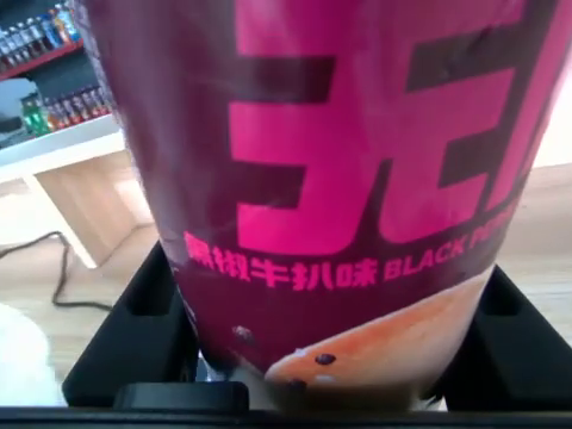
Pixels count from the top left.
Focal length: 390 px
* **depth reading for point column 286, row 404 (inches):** 2.9
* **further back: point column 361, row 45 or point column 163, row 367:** point column 163, row 367
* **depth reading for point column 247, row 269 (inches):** 2.2
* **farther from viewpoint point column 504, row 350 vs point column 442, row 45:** point column 504, row 350
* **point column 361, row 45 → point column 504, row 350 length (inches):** 2.5
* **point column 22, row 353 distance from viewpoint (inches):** 13.1
